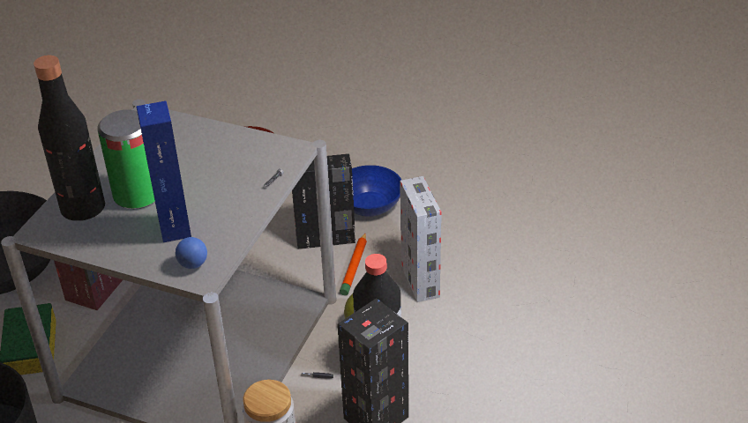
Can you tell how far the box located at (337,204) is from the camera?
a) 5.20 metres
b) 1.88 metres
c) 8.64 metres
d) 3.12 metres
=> b) 1.88 metres
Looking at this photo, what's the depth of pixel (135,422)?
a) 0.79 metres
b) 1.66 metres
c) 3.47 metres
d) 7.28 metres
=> b) 1.66 metres
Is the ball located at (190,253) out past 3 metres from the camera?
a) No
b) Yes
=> a) No
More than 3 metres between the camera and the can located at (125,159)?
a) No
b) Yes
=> a) No
